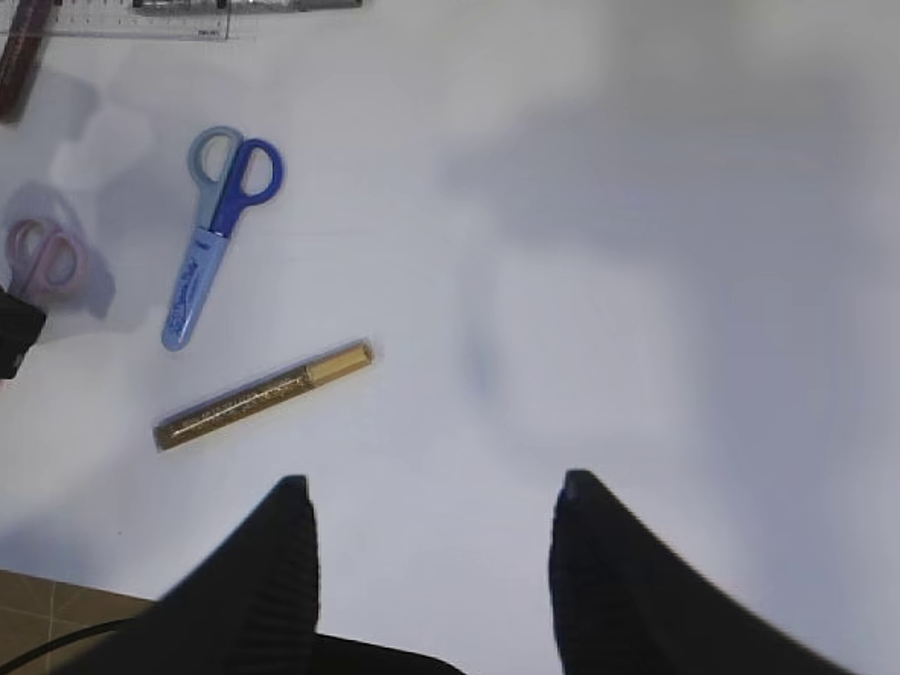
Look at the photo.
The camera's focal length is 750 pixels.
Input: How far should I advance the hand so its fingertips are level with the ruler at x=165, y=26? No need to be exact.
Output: 14in in the pointing direction.
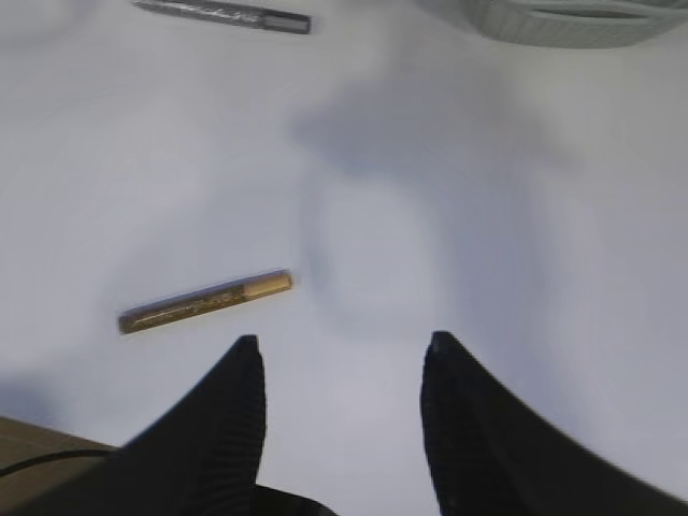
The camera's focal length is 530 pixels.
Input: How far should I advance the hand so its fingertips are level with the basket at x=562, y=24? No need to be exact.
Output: 9in in the pointing direction.
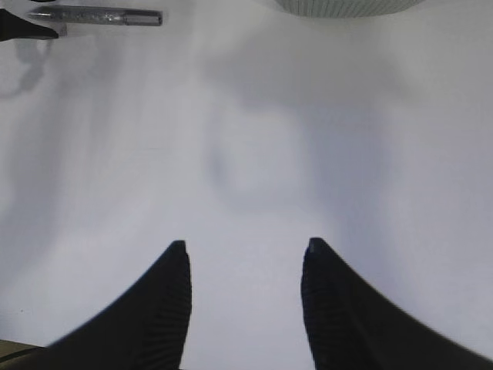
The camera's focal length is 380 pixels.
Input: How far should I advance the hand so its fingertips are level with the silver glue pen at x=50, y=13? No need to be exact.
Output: 12in in the pointing direction.
